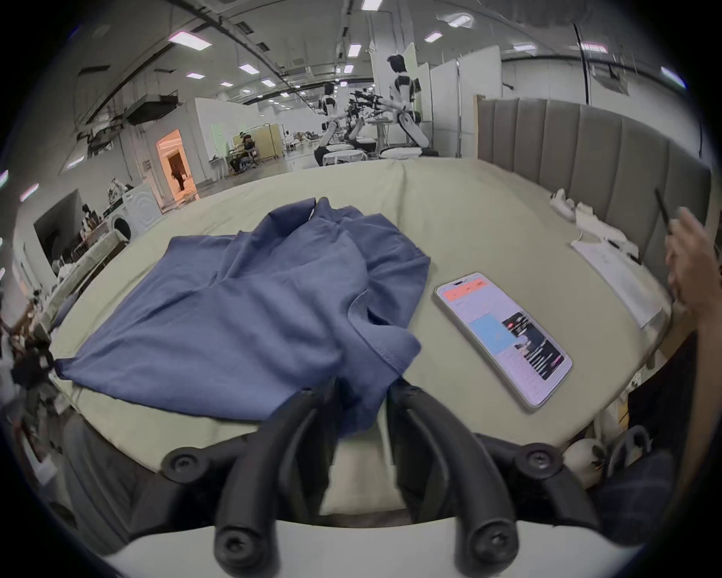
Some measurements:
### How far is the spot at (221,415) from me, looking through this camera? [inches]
5 inches.

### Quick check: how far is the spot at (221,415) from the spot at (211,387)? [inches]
1 inch.

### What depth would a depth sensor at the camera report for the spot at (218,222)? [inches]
19 inches.

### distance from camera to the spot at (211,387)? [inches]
5 inches.

